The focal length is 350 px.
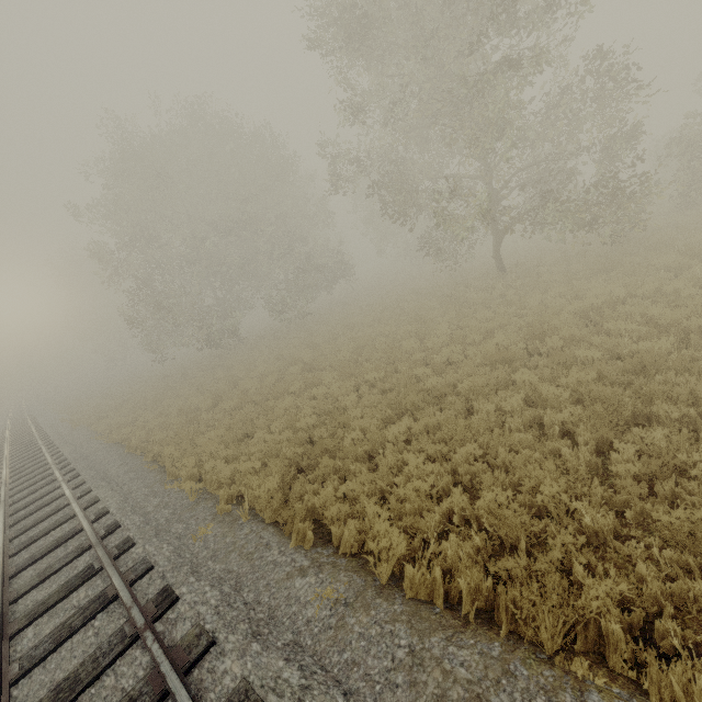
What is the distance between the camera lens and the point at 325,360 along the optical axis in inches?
610

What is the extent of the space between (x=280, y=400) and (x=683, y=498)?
10799 millimetres

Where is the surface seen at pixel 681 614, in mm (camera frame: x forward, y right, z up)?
(3441, 3242, -2586)

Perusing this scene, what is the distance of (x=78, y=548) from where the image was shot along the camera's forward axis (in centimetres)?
736

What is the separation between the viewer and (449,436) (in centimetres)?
698

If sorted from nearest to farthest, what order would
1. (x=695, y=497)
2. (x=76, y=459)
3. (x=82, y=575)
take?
1. (x=695, y=497)
2. (x=82, y=575)
3. (x=76, y=459)

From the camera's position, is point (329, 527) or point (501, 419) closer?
point (329, 527)

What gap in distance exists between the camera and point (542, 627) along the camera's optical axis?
3293 mm

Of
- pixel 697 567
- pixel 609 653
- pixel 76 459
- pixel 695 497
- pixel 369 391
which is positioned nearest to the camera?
pixel 609 653

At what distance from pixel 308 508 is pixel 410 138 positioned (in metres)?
19.3

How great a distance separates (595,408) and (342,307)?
24.2 metres

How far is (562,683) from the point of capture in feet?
9.82

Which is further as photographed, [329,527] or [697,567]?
[329,527]

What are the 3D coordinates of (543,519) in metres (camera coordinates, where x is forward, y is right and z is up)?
(4.94, 2.71, -2.37)

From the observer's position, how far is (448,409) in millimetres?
8289

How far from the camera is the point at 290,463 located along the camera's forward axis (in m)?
8.56

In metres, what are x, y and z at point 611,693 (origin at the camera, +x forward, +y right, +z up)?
(2.89, 2.15, -2.82)

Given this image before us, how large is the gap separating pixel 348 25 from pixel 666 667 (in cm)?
1652

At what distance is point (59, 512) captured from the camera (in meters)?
9.70

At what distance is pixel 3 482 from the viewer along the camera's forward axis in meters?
14.1

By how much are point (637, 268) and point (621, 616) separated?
12.3 metres
